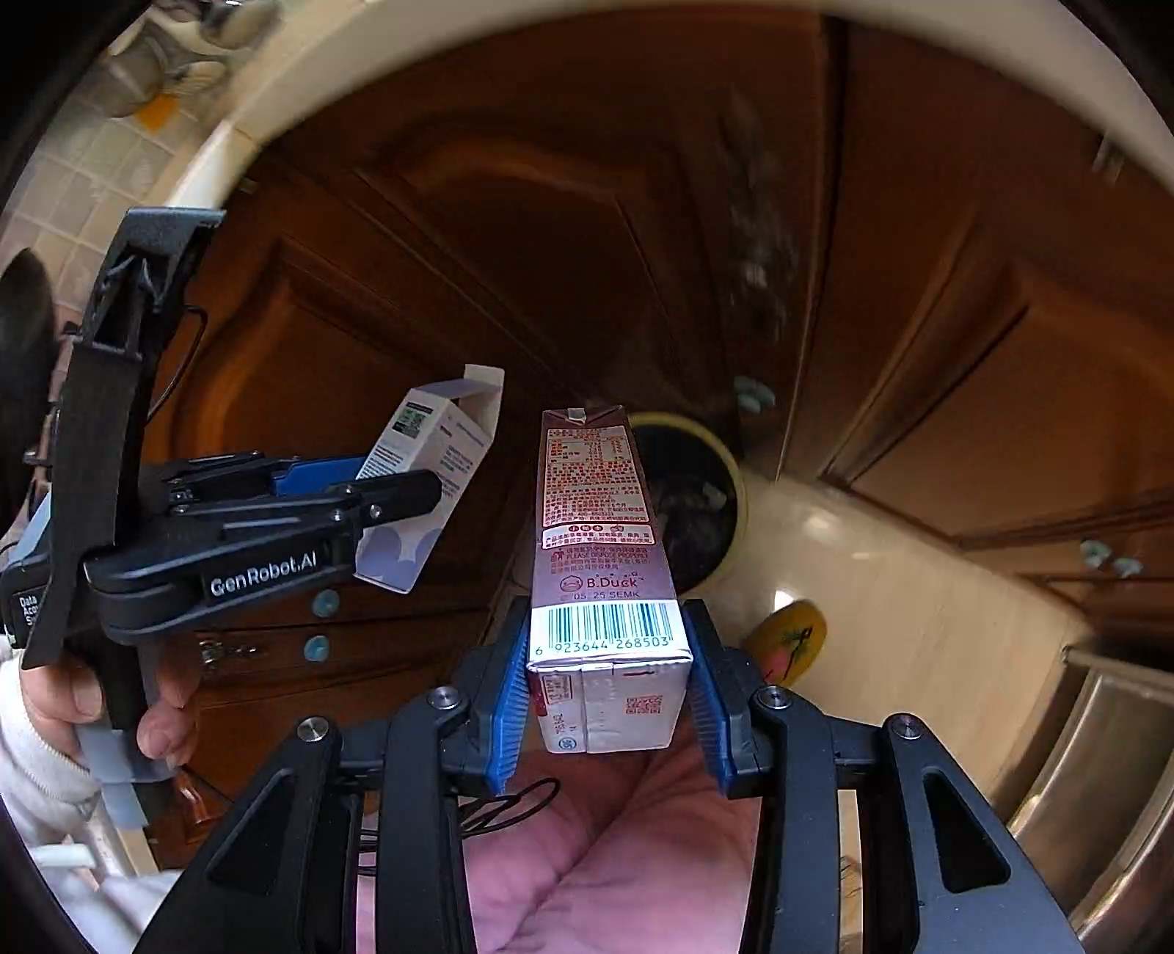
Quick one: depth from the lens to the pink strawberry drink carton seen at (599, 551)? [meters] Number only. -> 0.133
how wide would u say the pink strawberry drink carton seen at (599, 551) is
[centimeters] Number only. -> 3.7
